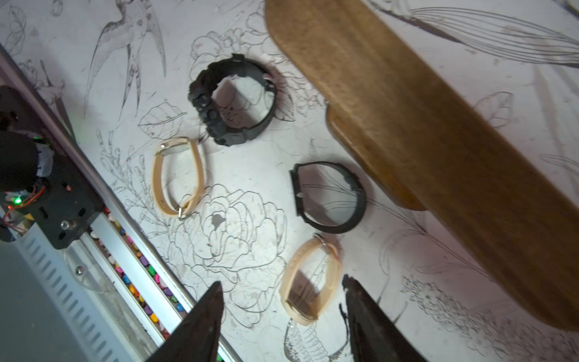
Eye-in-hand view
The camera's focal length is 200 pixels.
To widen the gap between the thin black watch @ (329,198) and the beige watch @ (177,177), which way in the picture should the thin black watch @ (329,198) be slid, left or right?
Right
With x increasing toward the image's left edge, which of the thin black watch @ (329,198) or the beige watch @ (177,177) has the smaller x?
The thin black watch
